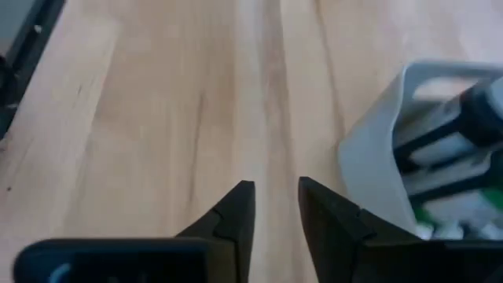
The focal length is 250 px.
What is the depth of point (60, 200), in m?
0.144
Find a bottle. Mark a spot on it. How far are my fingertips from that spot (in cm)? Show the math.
Where the fingertips would meet: pixel (277, 185), depth ≈ 10.9 cm
Bottle: pixel (458, 129), depth ≈ 14.9 cm
Forward = object depth - fingertip depth = 14.9 - 10.9 = 4.0 cm
Right of the fingertips ≈ 11.1 cm
Down from the fingertips ≈ -2.6 cm
Total distance = sqrt(forward^2 + right^2 + down^2) = sqrt(4.0^2 + 11.1^2 + (-2.6)^2) = 12.1 cm
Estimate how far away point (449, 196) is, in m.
0.151
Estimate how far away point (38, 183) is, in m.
0.145
